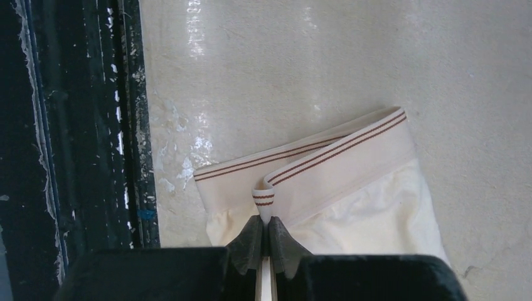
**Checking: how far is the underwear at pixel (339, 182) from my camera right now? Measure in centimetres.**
Roughly 19.3cm from the viewpoint.

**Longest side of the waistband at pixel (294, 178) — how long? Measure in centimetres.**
around 16.4cm

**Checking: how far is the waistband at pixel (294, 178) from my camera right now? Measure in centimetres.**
I'd estimate 18.6cm.

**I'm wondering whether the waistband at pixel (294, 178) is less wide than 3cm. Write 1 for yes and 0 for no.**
0

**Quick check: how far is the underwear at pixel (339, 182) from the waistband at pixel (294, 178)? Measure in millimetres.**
The distance is about 33mm.

